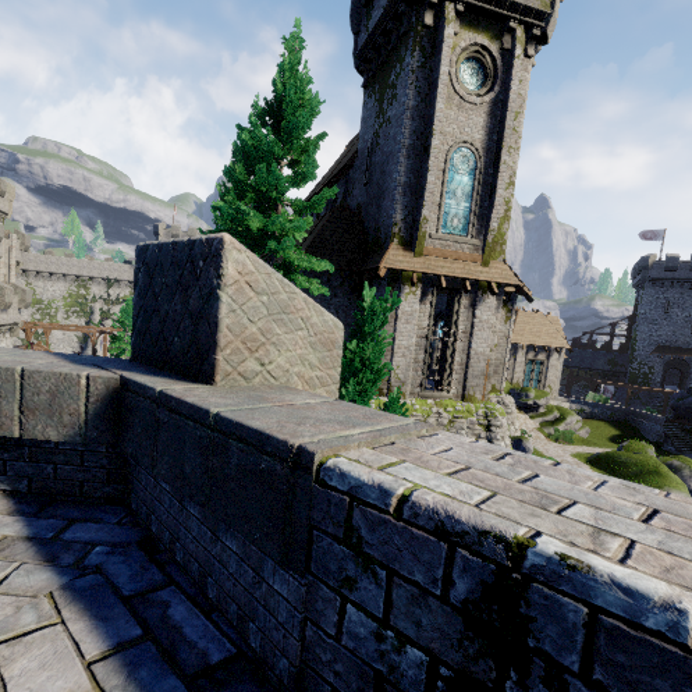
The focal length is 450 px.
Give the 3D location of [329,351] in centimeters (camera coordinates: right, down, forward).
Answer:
(-15, 5, 362)

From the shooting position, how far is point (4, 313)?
3589 cm

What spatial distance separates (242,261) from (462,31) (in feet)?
71.0

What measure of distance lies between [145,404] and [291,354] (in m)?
1.08

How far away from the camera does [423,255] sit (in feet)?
65.7

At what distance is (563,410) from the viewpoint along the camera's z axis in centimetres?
3933

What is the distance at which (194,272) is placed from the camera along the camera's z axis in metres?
3.02

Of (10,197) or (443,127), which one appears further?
(10,197)

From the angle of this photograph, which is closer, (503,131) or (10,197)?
(503,131)

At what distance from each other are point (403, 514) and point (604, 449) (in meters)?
41.1

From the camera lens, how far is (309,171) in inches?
630

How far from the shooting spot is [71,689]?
166 cm

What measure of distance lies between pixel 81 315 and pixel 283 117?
2644 inches

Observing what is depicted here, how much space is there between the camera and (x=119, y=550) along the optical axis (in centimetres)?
265

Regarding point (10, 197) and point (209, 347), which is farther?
point (10, 197)

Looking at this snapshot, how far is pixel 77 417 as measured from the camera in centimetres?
297

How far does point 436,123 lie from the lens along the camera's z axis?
19.1m

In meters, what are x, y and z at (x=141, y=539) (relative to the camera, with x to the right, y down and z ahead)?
(-1.38, 1.30, 2.85)

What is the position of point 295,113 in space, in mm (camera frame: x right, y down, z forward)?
(-1752, -7835, 15461)

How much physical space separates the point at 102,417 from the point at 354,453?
207cm

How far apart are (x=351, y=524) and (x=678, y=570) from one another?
94 cm

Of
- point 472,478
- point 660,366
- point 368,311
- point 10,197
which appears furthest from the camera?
point 660,366

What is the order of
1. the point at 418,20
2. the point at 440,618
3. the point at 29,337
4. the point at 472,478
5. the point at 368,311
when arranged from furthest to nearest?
1. the point at 29,337
2. the point at 418,20
3. the point at 368,311
4. the point at 472,478
5. the point at 440,618
